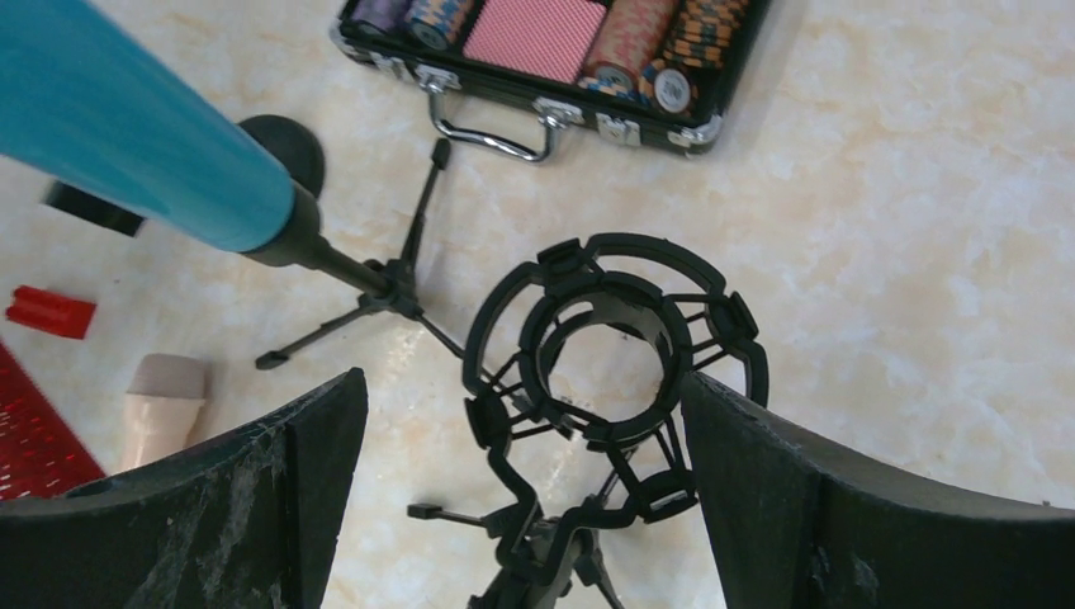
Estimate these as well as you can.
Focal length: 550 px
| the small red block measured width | 3 centimetres |
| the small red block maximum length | 6 centimetres |
